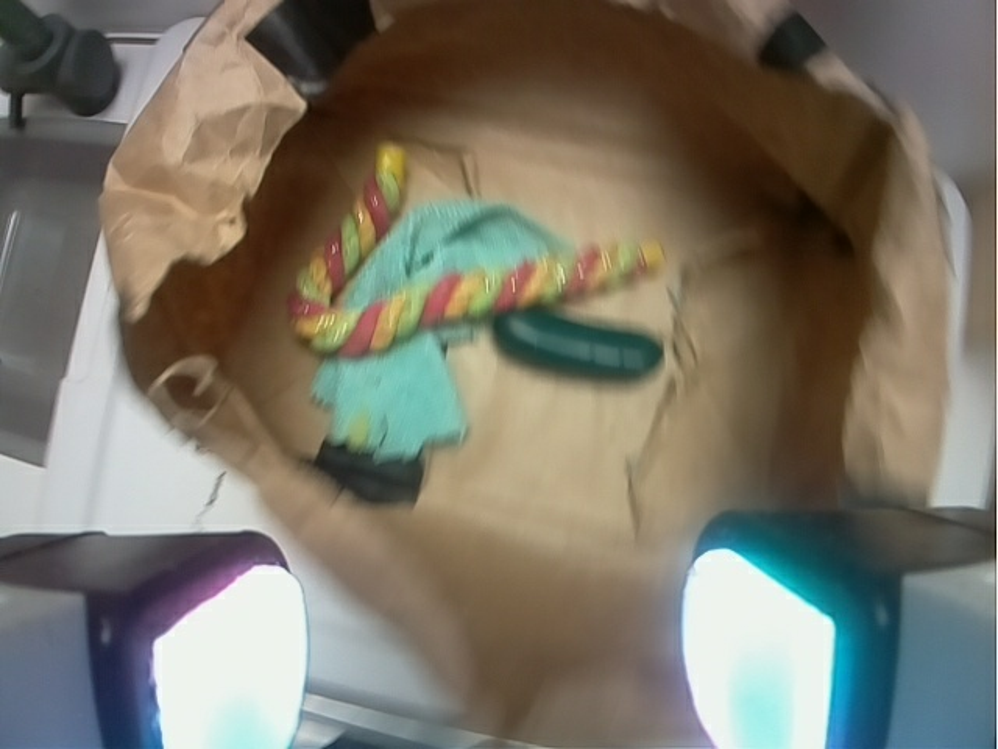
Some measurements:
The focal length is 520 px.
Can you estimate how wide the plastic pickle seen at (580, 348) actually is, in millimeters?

Looks like 24 mm.

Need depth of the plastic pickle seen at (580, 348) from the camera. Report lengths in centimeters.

Around 22.7 cm.

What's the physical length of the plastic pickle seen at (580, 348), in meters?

Around 0.077 m, longest side.

